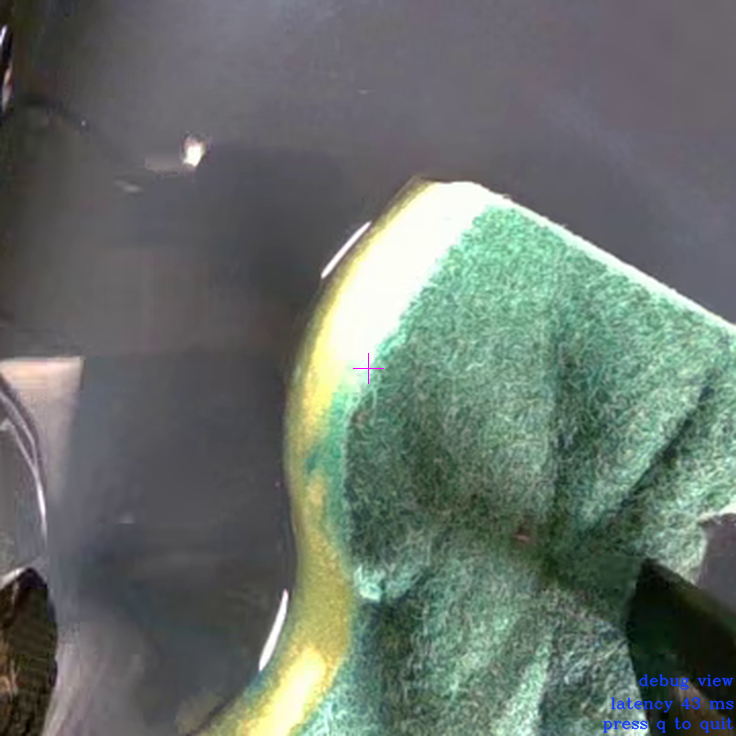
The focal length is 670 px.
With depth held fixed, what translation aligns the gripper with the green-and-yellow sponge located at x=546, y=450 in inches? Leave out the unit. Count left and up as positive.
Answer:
(-1.1, +1.0)
